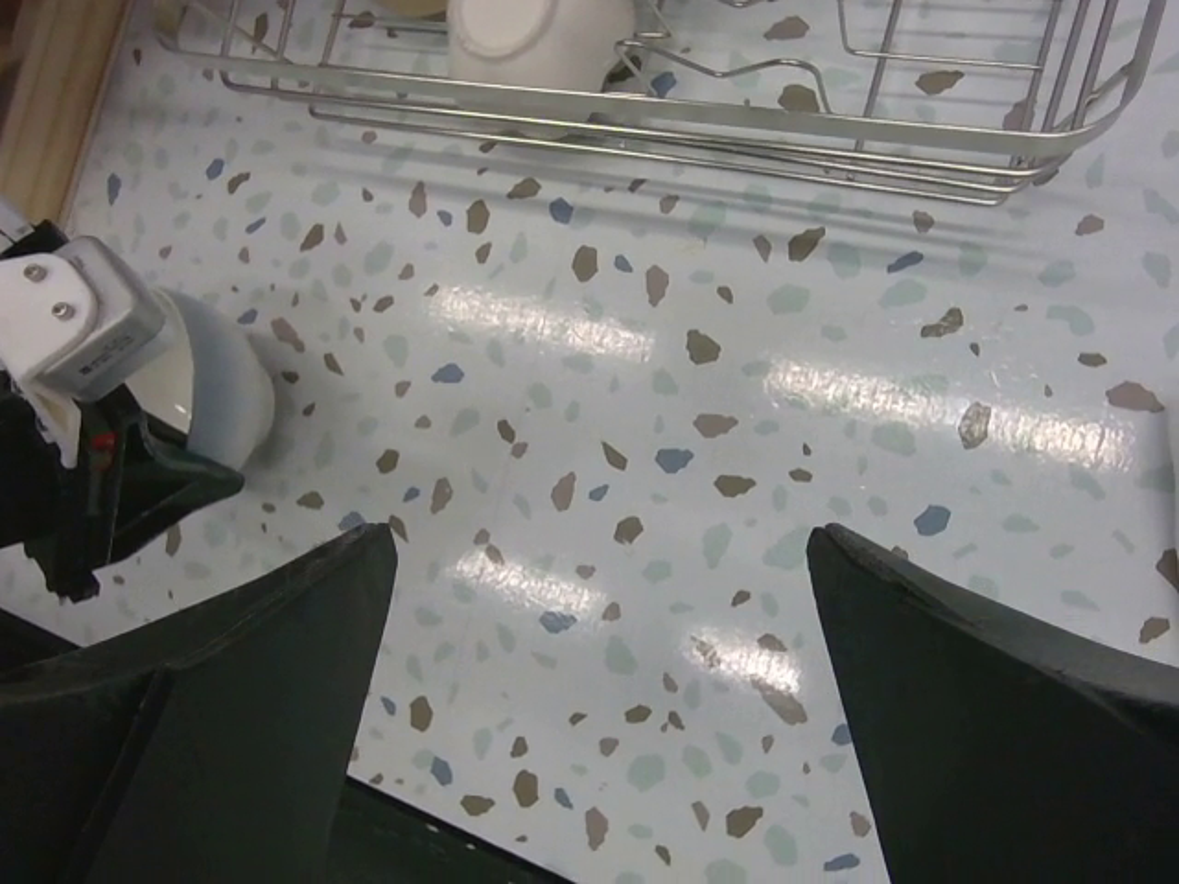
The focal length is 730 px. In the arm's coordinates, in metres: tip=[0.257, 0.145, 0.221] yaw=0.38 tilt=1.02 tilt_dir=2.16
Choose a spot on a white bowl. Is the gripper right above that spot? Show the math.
White bowl: pixel (538, 45)
Going straight down, the gripper lands at: (743, 537)
Gap right in the picture ~ -0.076 m
Gap up in the picture ~ 0.219 m
Picture right, in the arm's axes = (cos(yaw), sin(yaw)) = (cos(0.38), sin(0.38)) = (0.929, 0.371)
Picture up, in the arm's axes = (-sin(yaw), cos(yaw)) = (-0.371, 0.929)
Move = gap right * picture right + gap up * picture up = -0.076 * (0.929, 0.371) + 0.219 * (-0.371, 0.929) = (-0.152, 0.175) m
Goal = tip + move = (0.257, 0.145) + (-0.152, 0.175) = (0.105, 0.320) m
Distance to move = sqrt((-0.152)**2 + 0.175**2) = 0.232 m
Lined up (within 0.02 m)? 0.232 >= 0.02, so no
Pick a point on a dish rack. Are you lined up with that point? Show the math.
Dish rack: pixel (947, 100)
Going straight down, the gripper lands at: (743, 537)
Gap right in the picture ~ 0.098 m
Gap up in the picture ~ 0.199 m
Picture right, in the arm's axes = (cos(yaw), sin(yaw)) = (cos(0.38), sin(0.38)) = (0.929, 0.371)
Picture up, in the arm's axes = (-sin(yaw), cos(yaw)) = (-0.371, 0.929)
Move = gap right * picture right + gap up * picture up = 0.098 * (0.929, 0.371) + 0.199 * (-0.371, 0.929) = (0.017, 0.221) m
Goal = tip + move = (0.257, 0.145) + (0.017, 0.221) = (0.274, 0.366) m
Distance to move = sqrt(0.017**2 + 0.221**2) = 0.222 m
Lined up (within 0.02 m)? 0.222 >= 0.02, so no
